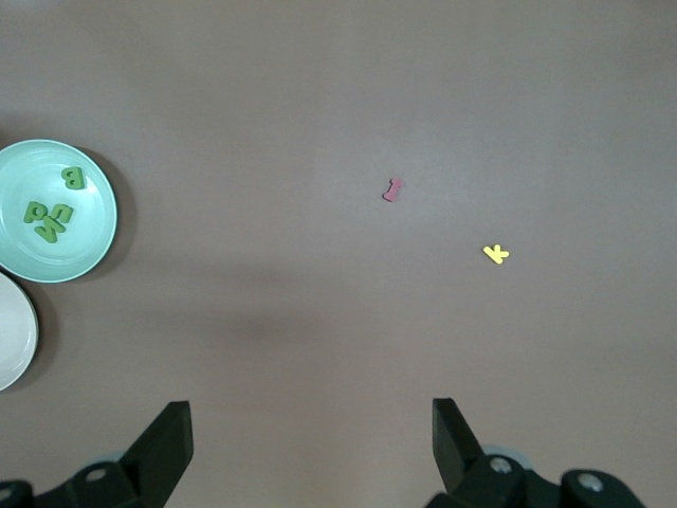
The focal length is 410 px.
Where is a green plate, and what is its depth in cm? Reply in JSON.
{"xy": [57, 200], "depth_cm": 58.1}
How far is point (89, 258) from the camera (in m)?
0.577
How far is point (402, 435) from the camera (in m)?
0.623
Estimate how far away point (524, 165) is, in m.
0.587
